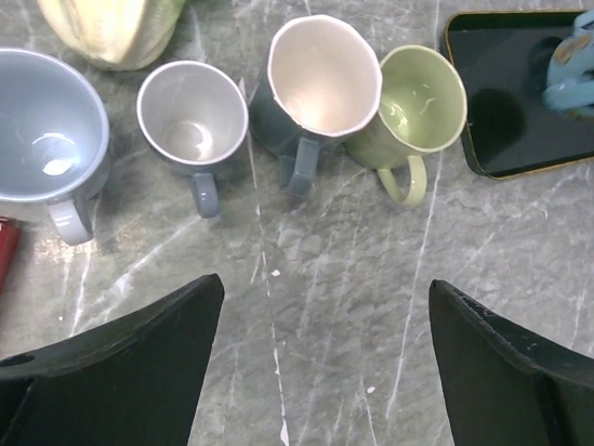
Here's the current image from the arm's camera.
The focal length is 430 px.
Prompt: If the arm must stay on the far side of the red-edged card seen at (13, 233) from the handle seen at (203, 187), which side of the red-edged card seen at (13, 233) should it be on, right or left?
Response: Left.

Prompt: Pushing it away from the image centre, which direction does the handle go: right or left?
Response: Left.

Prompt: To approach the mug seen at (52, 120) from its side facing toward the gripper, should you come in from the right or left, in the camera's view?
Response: Right.

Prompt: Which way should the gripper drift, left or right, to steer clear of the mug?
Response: Right.

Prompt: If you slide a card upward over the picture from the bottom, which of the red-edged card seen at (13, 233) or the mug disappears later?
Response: The mug.

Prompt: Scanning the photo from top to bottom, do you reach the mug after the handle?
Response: No.

